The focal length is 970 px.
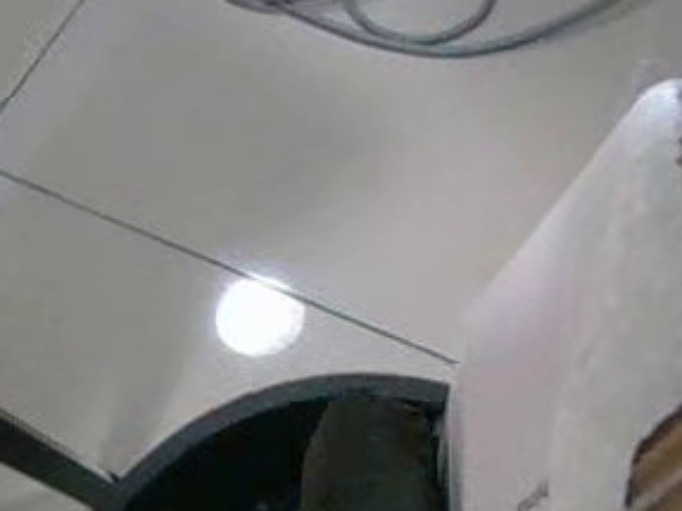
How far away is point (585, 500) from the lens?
2.60 inches

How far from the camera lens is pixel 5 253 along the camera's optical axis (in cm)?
74.9

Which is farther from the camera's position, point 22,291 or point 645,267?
point 22,291

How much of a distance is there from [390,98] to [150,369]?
280mm

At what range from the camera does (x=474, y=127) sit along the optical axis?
0.742 meters

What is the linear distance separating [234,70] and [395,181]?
174 millimetres

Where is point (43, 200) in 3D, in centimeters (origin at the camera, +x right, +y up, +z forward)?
(-23.3, 4.1, 76.7)

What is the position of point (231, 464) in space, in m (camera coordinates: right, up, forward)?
(-0.049, -0.093, 0.423)

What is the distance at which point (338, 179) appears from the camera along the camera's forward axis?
0.738m

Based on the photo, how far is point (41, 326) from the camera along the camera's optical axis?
28.07 inches

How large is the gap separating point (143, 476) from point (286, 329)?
0.986 feet

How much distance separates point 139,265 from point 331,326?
0.517 feet

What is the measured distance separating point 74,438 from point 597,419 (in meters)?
0.641

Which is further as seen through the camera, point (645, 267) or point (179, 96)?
point (179, 96)

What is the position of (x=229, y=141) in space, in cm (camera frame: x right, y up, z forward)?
(-8.7, 8.8, 76.9)

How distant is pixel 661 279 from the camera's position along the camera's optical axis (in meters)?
0.067

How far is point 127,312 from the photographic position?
70.9 cm

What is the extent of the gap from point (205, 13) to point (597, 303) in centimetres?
80.0

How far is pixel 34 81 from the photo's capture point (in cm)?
82.4

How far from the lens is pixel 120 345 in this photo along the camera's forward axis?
697 mm
